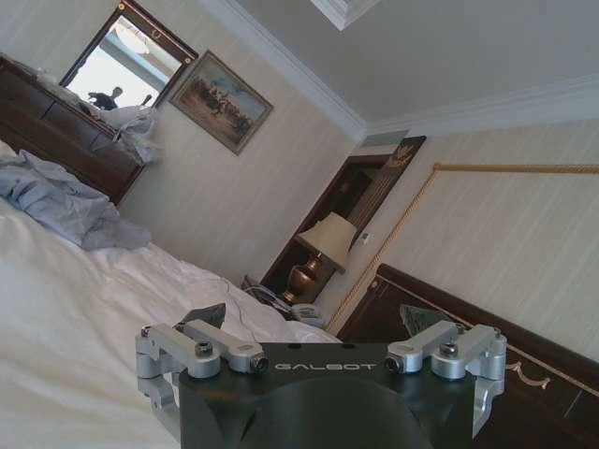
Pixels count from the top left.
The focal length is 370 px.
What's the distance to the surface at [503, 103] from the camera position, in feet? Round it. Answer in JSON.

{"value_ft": 8}

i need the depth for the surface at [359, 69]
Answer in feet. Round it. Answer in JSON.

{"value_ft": 10}

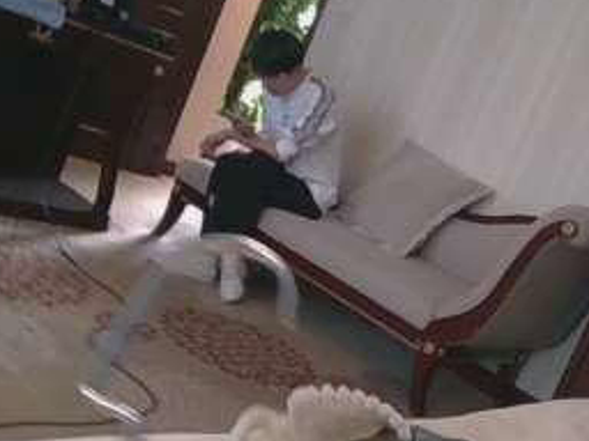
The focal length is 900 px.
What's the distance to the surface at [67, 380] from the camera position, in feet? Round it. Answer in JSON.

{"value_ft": 8}

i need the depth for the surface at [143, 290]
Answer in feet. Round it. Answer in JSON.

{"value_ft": 11}

